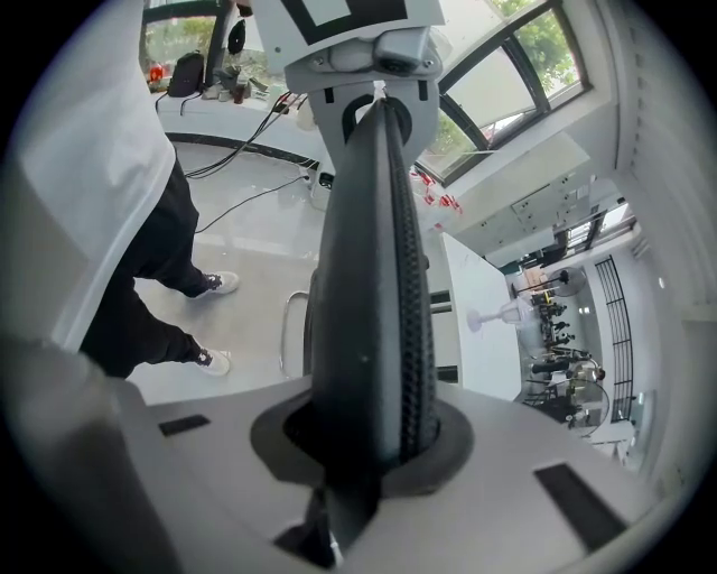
Depth of the spot at (433, 148) minus depth of the spot at (316, 197)?
=> 0.26 m
What's the z-distance of the spot at (493, 191) from the camera?
=> 1.30 m
Is the spot at (487, 183) nearer to the point the photo was taken from than the spot at (481, 391)?
=> nope
Please tell me the depth of the spot at (308, 192) as seen from the camera.
=> 1.24 m
Work out how far the spot at (440, 318) is from the camera's viewpoint.
=> 1.58 m
Any idea how far the spot at (308, 192) is from the spot at (316, 197)?
=> 0.10 m
